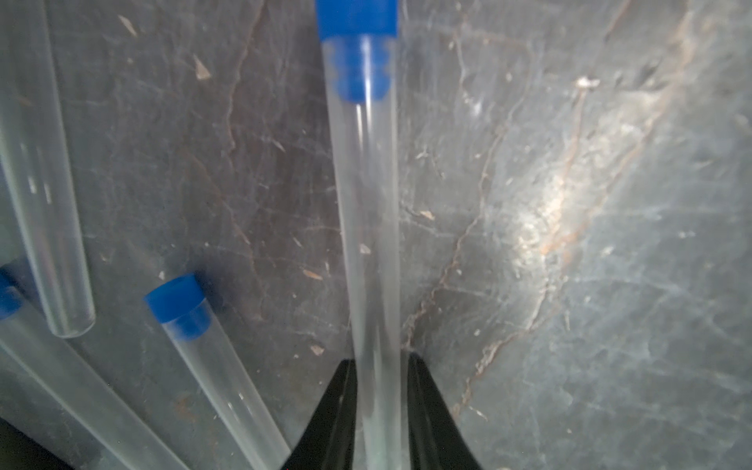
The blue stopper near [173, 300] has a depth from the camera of 9.4 cm.
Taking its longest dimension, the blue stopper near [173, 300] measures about 2.2 cm.
